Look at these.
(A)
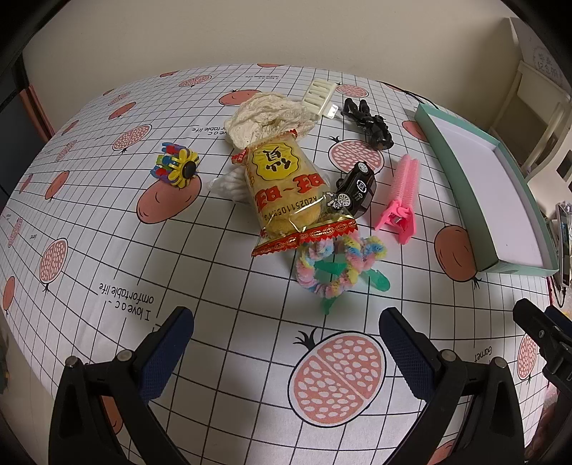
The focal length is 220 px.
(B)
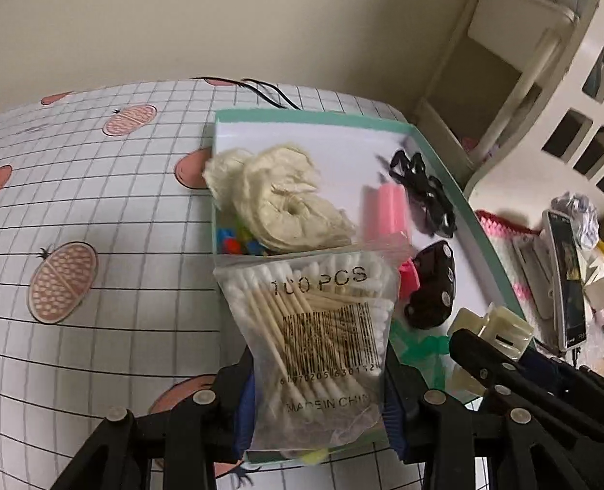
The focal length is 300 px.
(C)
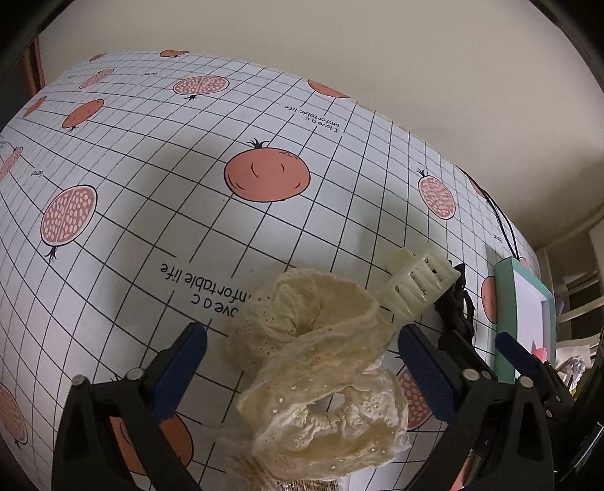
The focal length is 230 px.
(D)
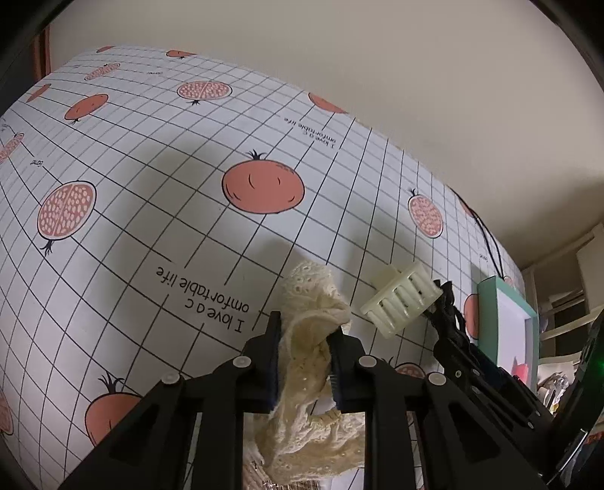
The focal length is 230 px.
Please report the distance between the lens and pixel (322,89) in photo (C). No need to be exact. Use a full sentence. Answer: The depth of pixel (322,89) in photo (C) is 10 inches.
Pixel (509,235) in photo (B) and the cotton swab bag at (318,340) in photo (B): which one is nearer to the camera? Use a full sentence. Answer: The nearer to the camera, of pixel (509,235) in photo (B) and the cotton swab bag at (318,340) in photo (B), is the cotton swab bag at (318,340) in photo (B).
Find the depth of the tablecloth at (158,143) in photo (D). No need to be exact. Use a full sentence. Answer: From the lens, the tablecloth at (158,143) in photo (D) is about 7 inches away.
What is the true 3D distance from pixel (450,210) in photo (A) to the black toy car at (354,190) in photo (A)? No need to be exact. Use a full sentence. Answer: Measured point to point, pixel (450,210) in photo (A) and the black toy car at (354,190) in photo (A) are 6 inches apart.
